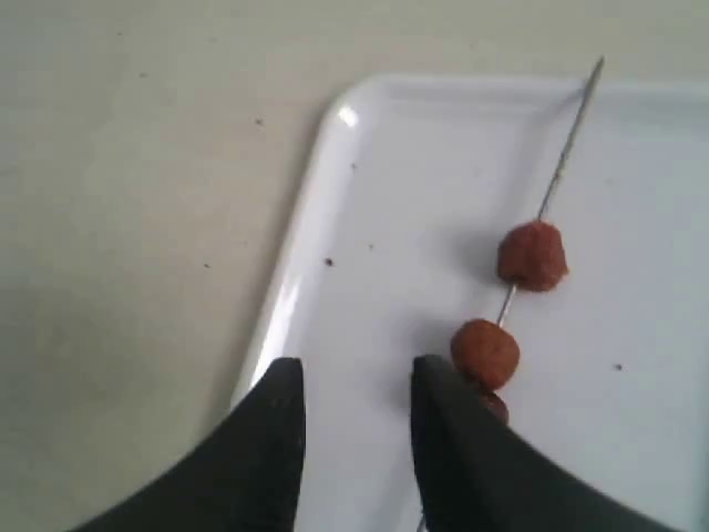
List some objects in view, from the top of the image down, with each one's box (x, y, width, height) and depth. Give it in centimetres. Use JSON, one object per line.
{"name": "thin skewer", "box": [496, 57, 109, 270], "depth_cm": 23.3}
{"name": "white tray", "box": [235, 75, 474, 457], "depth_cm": 24.9}
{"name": "reddish brown ball", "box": [497, 221, 71, 70], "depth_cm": 20.5}
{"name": "reddish brown ball", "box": [451, 319, 69, 71], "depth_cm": 19.7}

